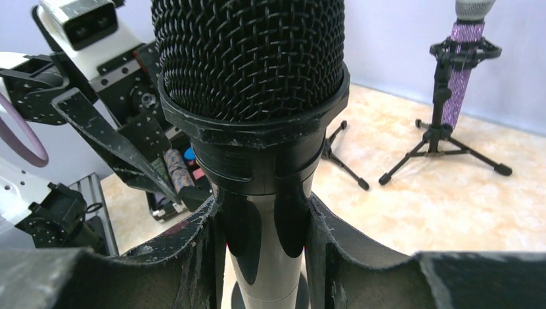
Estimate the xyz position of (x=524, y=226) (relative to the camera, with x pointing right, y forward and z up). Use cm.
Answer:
(34.5, 38.1, -9.9)

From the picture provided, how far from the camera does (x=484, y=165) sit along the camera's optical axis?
0.477 metres

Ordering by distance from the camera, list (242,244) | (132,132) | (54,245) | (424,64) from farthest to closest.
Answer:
(424,64)
(54,245)
(132,132)
(242,244)

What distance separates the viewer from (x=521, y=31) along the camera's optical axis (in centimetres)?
46.9

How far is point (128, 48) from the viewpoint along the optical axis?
254mm

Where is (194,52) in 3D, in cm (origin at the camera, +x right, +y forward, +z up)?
(-1.8, 6.5, 2.3)

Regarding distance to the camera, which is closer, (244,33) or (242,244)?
(244,33)

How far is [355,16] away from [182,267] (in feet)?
2.595

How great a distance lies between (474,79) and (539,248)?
1.162ft

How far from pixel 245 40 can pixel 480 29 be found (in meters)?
0.502

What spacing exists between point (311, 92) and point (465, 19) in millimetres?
480

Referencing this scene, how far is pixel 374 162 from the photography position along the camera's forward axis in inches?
21.60

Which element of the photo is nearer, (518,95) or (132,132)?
(132,132)

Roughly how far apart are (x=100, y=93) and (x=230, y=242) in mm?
209

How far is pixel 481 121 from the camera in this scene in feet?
1.852

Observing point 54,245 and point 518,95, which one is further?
point 518,95

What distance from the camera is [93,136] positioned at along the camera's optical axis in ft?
0.752

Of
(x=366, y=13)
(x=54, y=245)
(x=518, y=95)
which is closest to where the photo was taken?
(x=54, y=245)

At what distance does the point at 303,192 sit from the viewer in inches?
3.87

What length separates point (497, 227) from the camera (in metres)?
0.390

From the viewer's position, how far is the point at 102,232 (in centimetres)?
58.1

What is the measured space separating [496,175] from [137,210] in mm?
684

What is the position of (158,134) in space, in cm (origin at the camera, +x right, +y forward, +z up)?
(-11.6, 29.0, 2.0)
